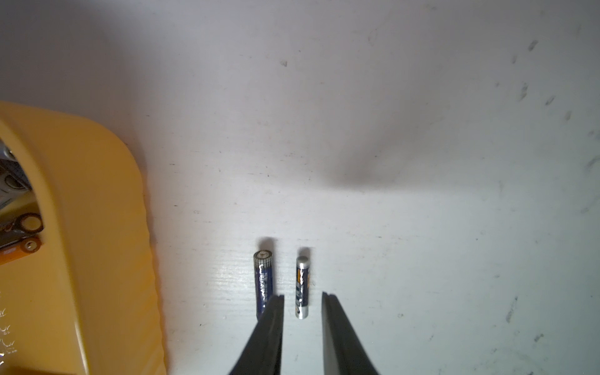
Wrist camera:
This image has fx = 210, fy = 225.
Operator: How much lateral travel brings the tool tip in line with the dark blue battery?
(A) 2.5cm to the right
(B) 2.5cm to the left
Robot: (B) 2.5cm to the left
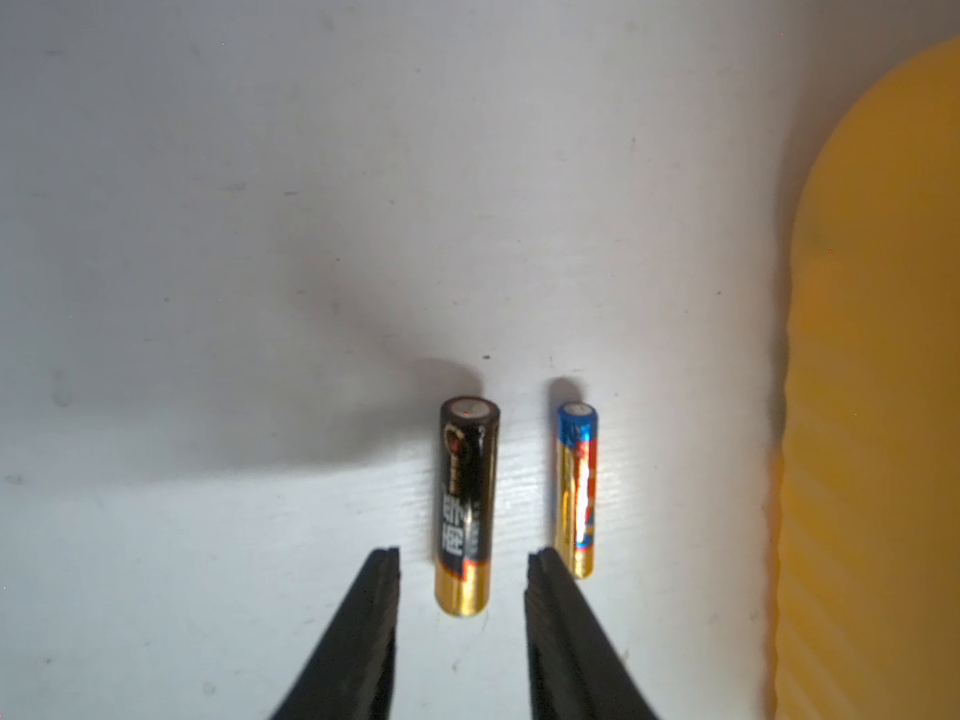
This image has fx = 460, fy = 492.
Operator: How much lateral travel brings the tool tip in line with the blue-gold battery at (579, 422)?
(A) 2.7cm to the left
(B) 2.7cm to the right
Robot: (B) 2.7cm to the right
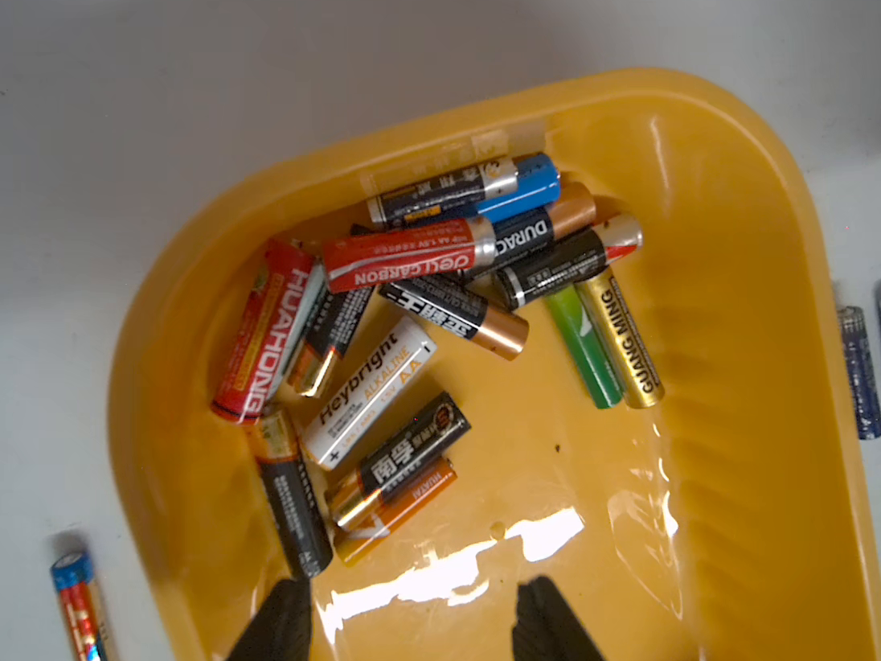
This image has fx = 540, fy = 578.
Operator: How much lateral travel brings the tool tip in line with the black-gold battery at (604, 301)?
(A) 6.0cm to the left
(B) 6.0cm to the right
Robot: (B) 6.0cm to the right
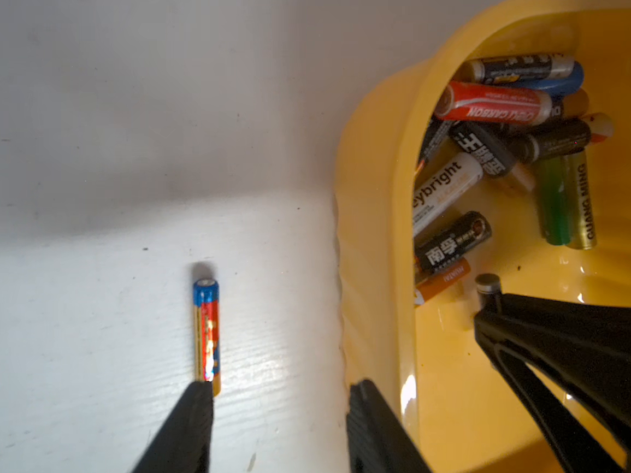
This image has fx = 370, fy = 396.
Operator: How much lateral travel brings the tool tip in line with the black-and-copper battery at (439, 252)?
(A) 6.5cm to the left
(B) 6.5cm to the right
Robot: (B) 6.5cm to the right
